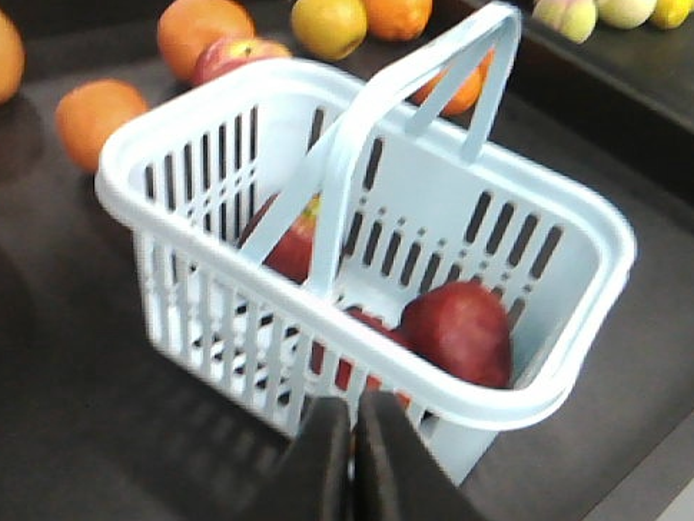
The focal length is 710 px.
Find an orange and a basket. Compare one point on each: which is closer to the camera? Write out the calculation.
Orange: at (95, 108), depth ≈ 54.6 cm
Basket: at (429, 205), depth ≈ 47.0 cm
Depths: 47.0 < 54.6
Answer: basket
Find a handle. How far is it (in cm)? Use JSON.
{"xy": [324, 172], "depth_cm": 28.4}
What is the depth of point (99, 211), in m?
0.56
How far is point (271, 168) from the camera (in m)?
0.50
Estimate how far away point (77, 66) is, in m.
0.71
